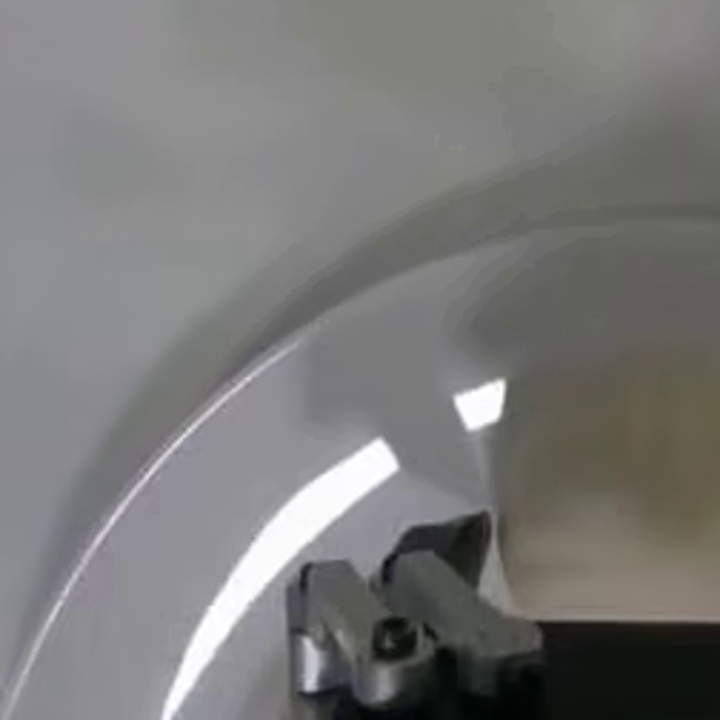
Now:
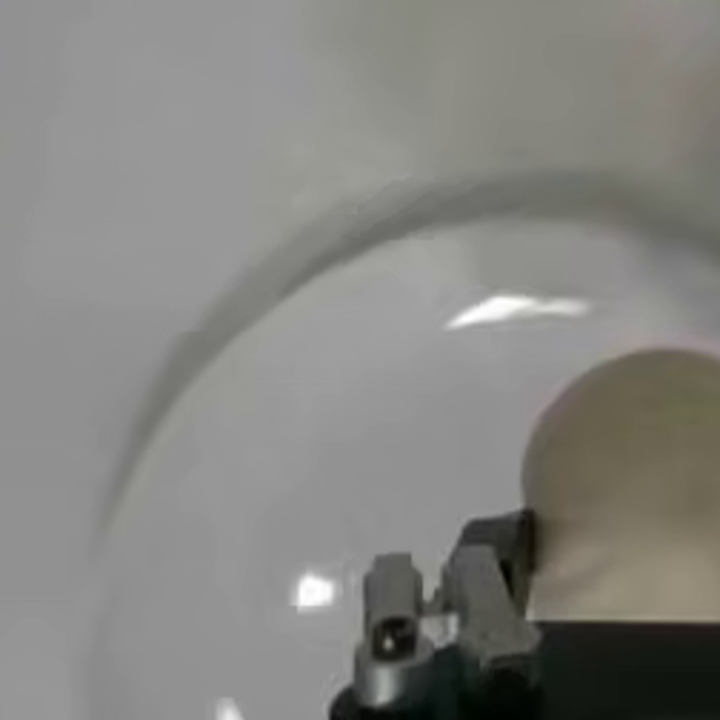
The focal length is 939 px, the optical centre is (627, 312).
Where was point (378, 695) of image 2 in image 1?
on the gripper
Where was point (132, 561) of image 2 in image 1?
out of view
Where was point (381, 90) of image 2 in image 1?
out of view
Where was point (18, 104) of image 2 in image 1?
out of view
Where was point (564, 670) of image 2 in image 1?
on the gripper
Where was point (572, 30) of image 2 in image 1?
out of view
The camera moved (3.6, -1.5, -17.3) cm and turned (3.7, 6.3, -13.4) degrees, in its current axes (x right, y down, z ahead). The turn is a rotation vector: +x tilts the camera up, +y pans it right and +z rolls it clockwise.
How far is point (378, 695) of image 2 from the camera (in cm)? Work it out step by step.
Same point in image 1: it moves with the camera, so can't triangulate
Depth by eye ≈ 14.2 cm
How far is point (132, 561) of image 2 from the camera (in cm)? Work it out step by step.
Same point in image 1: out of view, so can't triangulate
Depth by eye ≈ 37.5 cm
